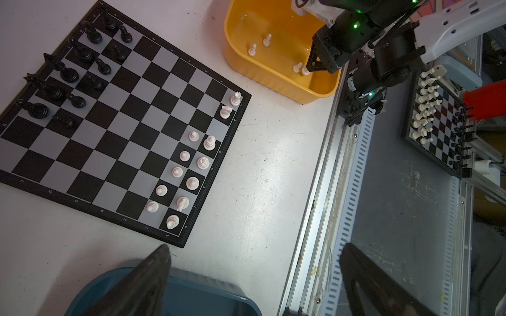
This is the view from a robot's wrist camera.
Getting the TCP in line with the yellow tray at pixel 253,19 takes one centimetre to the right and sixteen centimetres up.
The along-axis distance from the fingertips to the yellow tray works out to forty-one centimetres.
Seen from the wrist camera, the black-and-grey checked chessboard at pixel 97,167 is offset from the fingertips by twenty-two centimetres to the left.
